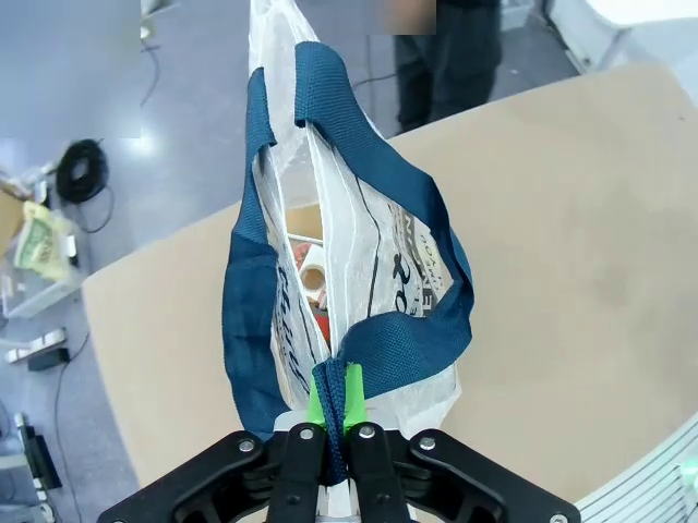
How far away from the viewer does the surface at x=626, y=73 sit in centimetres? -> It's about 53.2 centimeters away.
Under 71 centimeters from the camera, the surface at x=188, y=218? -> no
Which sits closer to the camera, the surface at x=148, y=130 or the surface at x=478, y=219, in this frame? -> The closer one is the surface at x=478, y=219.
